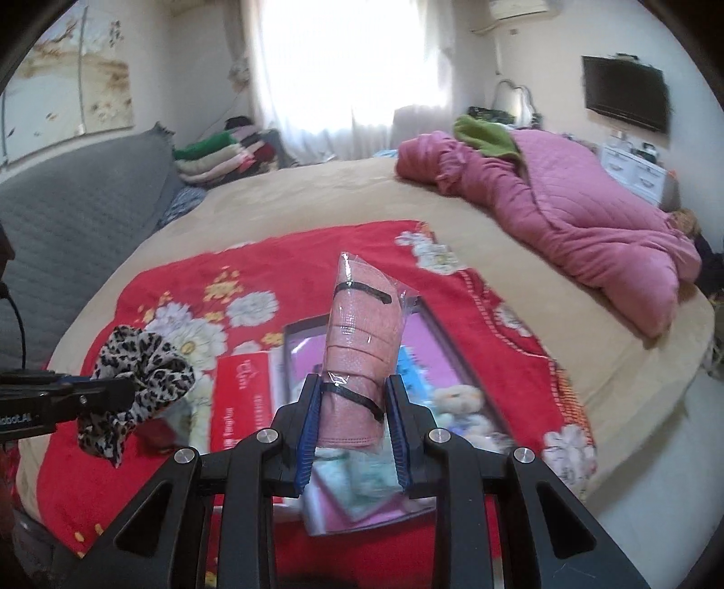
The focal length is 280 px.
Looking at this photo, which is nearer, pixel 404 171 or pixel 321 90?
pixel 404 171

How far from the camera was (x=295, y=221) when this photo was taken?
0.856 meters

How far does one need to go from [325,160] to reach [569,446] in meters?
2.732

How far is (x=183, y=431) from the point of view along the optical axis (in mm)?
306

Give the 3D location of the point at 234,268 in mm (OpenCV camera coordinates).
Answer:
(-296, -100, 626)

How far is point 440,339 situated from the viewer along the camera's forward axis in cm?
39.5

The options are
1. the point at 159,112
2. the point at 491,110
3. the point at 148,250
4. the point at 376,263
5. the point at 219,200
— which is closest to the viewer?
the point at 376,263

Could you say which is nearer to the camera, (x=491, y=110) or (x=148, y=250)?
(x=148, y=250)

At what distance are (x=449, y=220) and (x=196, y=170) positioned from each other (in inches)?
67.65

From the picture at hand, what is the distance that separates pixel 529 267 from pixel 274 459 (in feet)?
2.137

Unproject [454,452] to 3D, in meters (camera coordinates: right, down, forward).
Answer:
(0.028, 0.041, 0.070)

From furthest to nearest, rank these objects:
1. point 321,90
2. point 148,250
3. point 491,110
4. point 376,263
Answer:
point 491,110
point 321,90
point 148,250
point 376,263

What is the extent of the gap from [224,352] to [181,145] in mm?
2629

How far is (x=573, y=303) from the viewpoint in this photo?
1.430 ft

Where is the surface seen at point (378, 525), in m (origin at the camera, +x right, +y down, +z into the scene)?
(0.020, 0.196, 0.198)

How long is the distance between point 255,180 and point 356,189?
0.816 metres

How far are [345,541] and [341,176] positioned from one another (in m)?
1.434

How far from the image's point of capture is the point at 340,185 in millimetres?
1163

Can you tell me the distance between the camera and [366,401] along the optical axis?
0.366 feet

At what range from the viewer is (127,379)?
0.391 ft

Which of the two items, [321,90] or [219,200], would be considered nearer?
[219,200]

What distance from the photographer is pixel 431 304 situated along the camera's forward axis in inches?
18.34

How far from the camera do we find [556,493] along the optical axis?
4.6 cm
